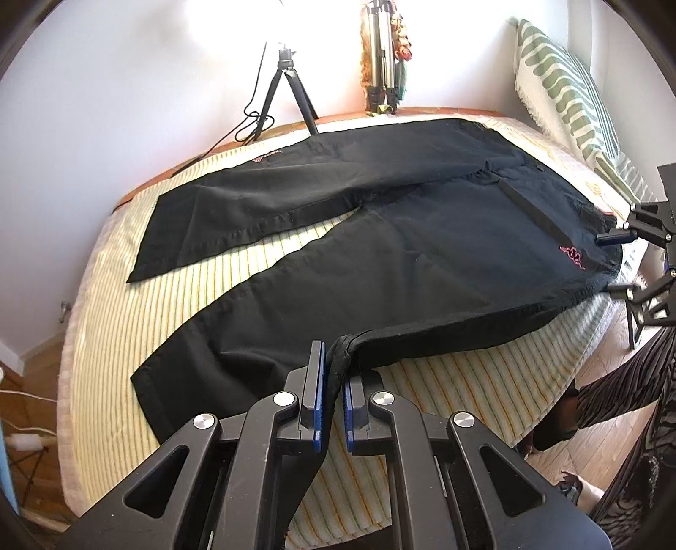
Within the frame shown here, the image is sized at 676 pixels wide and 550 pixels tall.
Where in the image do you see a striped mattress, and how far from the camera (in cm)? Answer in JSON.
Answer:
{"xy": [465, 381], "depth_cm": 15.4}

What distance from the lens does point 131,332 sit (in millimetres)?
204

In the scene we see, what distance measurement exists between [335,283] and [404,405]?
0.486ft

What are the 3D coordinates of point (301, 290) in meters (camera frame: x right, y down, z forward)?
(-0.027, 0.008, 0.211)

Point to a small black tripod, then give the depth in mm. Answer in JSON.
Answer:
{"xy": [300, 94], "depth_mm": 382}

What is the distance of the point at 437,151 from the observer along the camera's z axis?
34.3 cm

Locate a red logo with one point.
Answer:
(573, 256)

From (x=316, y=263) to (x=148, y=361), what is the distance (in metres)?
0.180

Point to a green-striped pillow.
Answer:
(566, 93)

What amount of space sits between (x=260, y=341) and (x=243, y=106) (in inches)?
20.22

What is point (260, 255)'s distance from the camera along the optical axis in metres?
0.243

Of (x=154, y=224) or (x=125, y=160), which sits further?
(x=125, y=160)

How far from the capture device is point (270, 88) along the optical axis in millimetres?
392

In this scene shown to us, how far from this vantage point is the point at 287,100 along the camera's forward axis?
0.474 meters

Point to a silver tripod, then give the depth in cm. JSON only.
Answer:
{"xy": [380, 64], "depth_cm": 42.1}

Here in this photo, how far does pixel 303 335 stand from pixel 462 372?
0.119 metres

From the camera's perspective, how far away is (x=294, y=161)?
353mm

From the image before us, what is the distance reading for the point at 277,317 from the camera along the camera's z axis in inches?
7.79

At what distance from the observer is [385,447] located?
0.062 meters

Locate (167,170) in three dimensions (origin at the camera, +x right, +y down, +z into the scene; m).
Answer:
(-0.382, -0.251, 0.469)

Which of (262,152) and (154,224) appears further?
(262,152)

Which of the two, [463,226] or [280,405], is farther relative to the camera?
[463,226]
